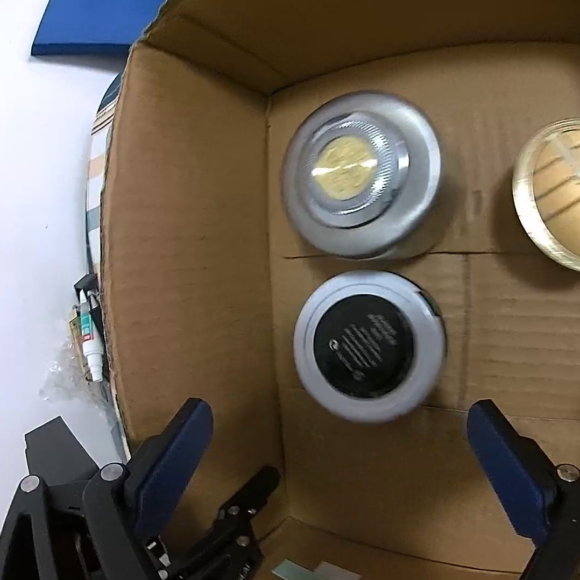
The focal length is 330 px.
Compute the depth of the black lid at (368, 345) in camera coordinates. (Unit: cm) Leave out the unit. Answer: 16.1
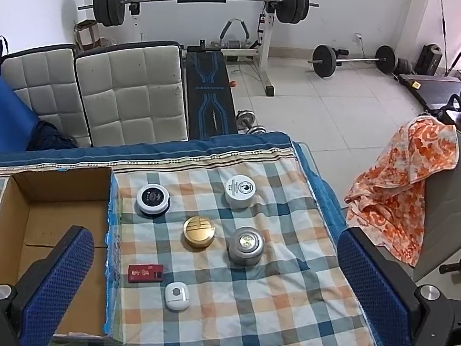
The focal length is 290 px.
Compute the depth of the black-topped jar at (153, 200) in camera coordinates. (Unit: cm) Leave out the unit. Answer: 67.2
